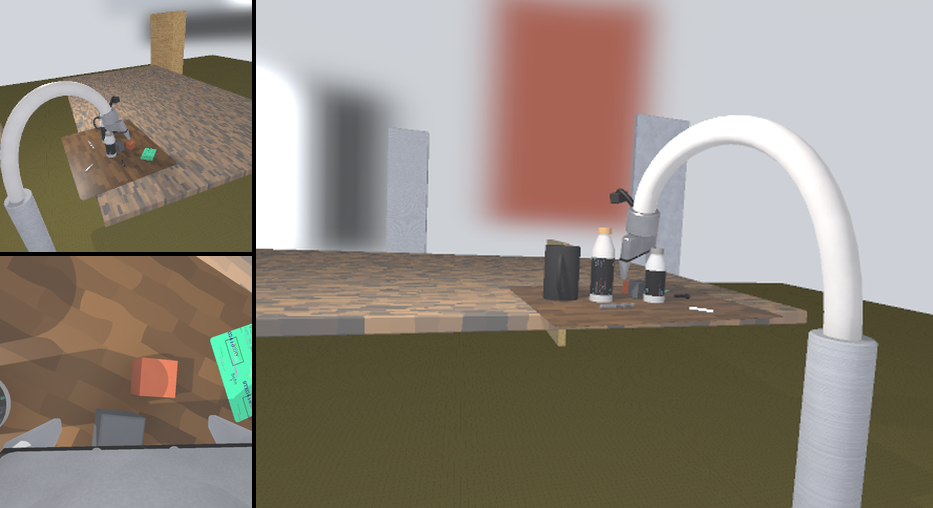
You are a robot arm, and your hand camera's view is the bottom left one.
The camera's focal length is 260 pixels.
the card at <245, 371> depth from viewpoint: 24.7 cm
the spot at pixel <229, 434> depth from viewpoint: 12.7 cm
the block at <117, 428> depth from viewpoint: 18.1 cm
